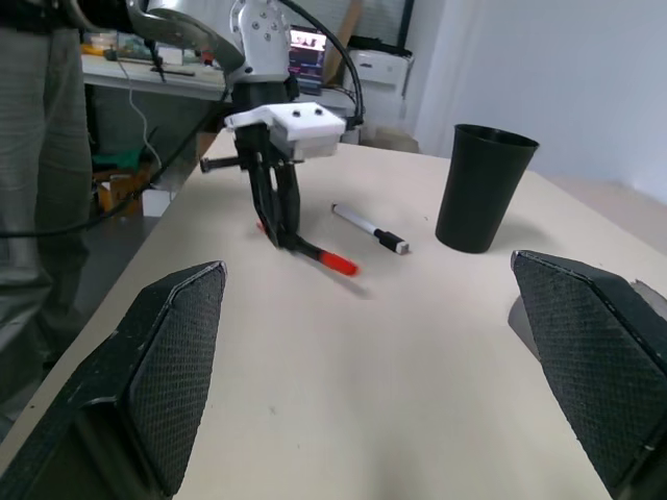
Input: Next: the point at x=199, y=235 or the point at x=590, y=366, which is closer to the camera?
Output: the point at x=590, y=366
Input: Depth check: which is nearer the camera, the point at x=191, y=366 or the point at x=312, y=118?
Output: the point at x=191, y=366
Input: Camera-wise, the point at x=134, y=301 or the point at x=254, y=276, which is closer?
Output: the point at x=134, y=301
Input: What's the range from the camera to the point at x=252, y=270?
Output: 32.9 cm
